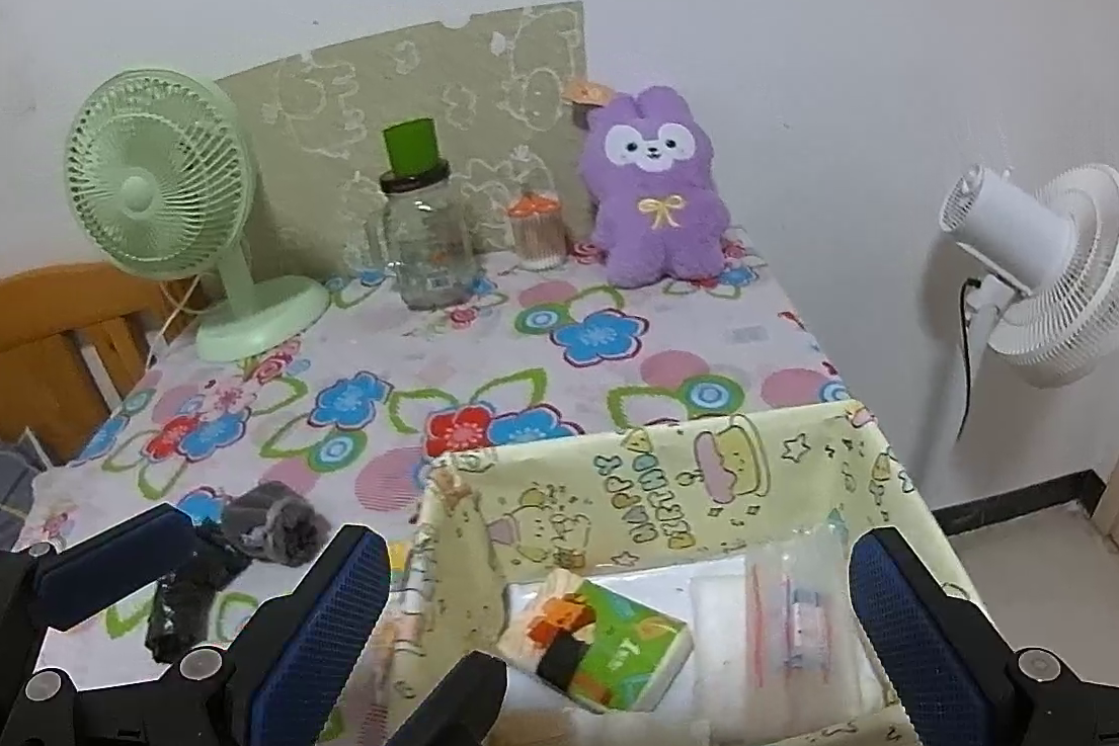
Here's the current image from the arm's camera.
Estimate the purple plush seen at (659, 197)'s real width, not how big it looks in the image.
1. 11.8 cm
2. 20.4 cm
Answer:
1. 11.8 cm
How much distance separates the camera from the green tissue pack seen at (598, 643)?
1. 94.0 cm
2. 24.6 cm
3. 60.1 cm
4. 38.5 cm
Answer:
2. 24.6 cm
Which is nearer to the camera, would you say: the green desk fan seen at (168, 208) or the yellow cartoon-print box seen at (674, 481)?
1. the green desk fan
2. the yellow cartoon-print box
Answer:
2. the yellow cartoon-print box
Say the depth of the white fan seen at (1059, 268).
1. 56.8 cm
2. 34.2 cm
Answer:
1. 56.8 cm
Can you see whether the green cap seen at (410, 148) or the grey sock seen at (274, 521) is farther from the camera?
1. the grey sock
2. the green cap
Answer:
2. the green cap
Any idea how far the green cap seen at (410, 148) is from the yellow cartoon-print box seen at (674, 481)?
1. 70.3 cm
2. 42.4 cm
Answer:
2. 42.4 cm
